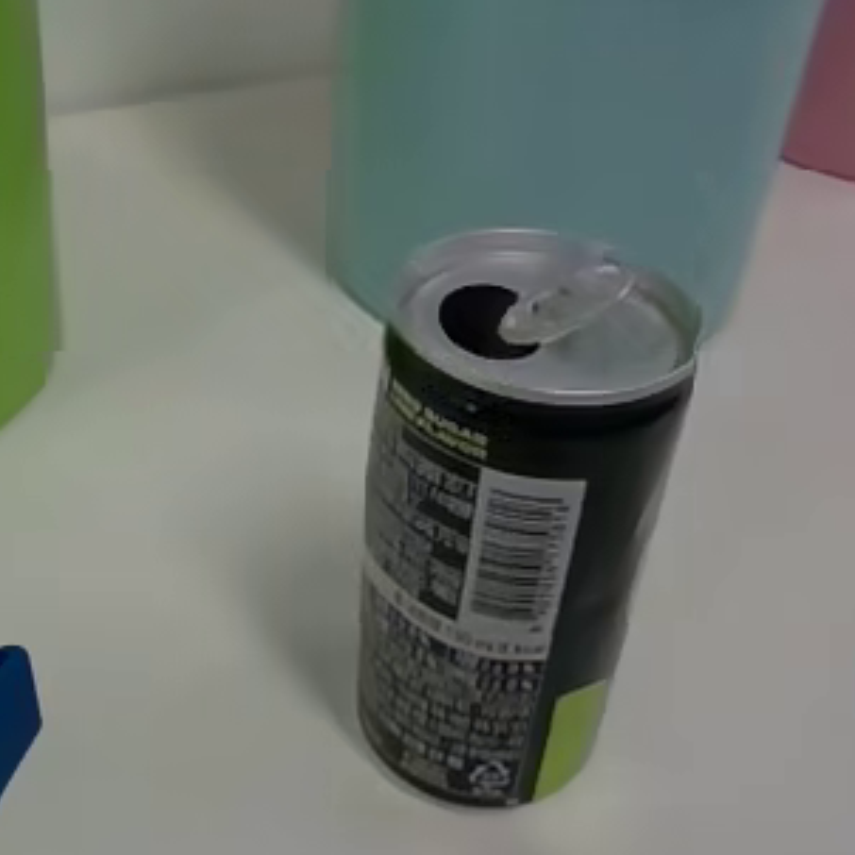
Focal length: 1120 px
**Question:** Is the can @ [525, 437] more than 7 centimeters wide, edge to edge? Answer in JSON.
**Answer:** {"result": false}

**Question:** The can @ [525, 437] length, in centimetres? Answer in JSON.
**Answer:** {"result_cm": 11.0}

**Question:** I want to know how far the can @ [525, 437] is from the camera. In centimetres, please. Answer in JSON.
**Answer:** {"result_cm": 16.7}

